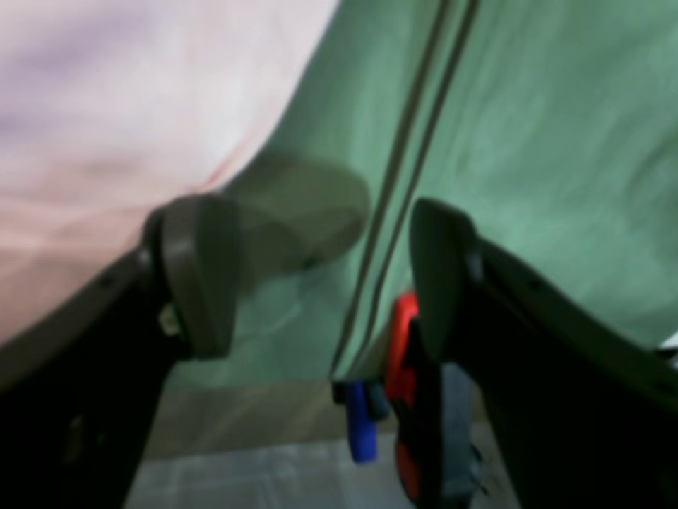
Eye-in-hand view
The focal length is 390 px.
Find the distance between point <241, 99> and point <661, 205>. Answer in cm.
16.7 cm
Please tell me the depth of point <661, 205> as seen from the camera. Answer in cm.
15.9 cm
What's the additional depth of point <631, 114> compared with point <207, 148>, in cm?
3.2 cm
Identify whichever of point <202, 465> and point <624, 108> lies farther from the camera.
point <202, 465>
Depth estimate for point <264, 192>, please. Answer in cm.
11.6 cm
